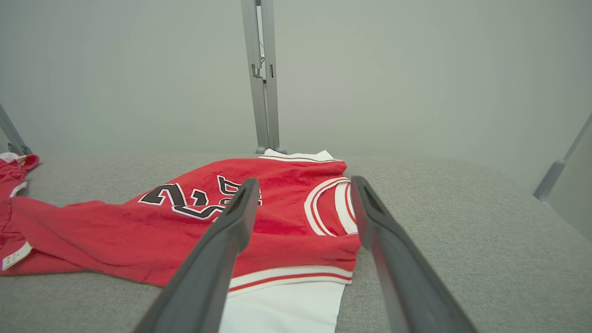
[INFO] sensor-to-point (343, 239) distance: 21.5 cm
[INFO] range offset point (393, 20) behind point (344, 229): 29.0 cm
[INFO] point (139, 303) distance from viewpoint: 21.0 cm
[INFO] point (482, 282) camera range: 22.9 cm
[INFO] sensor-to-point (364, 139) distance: 74.0 cm
